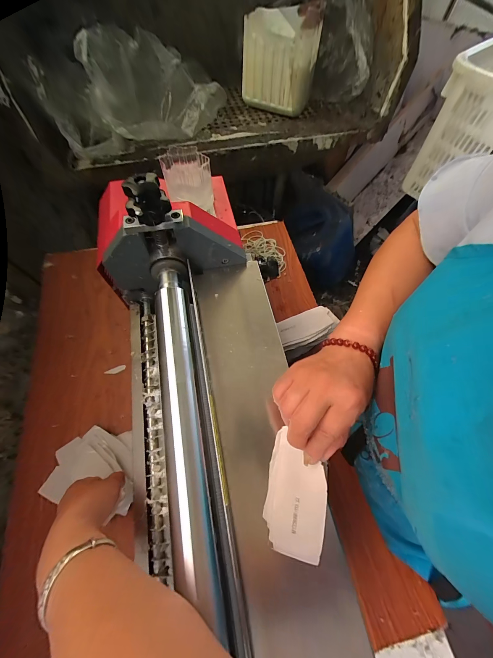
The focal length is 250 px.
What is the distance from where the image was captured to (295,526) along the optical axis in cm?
24.1

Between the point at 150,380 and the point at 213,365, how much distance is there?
0.307 ft

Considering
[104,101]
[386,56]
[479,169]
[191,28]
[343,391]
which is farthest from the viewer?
[191,28]

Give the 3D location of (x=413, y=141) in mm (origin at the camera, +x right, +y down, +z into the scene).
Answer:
(931, -1049, 1421)

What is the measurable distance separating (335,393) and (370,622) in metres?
0.39

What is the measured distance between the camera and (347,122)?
0.80m

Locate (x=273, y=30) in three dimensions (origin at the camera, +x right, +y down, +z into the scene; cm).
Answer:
(6.7, -74.6, 63.5)

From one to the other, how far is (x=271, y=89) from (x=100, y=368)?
3.194ft

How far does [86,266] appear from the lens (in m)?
0.61

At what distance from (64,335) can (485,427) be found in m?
0.66

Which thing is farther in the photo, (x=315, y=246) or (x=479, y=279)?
(x=315, y=246)

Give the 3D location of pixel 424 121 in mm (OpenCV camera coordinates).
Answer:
(950, -1107, 1356)

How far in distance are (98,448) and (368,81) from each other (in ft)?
3.86

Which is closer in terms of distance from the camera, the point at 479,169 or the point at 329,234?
the point at 479,169

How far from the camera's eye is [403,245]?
0.33m

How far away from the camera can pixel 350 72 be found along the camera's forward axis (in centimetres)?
81.3

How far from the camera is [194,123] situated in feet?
2.29

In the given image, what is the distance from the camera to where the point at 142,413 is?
1.099 feet

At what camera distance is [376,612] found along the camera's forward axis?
362mm

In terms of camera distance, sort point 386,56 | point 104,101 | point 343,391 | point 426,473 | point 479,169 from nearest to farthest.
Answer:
1. point 426,473
2. point 343,391
3. point 479,169
4. point 104,101
5. point 386,56

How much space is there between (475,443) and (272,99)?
110.2 cm

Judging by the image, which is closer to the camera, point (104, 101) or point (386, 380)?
point (386, 380)

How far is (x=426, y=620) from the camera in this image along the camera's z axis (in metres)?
0.36
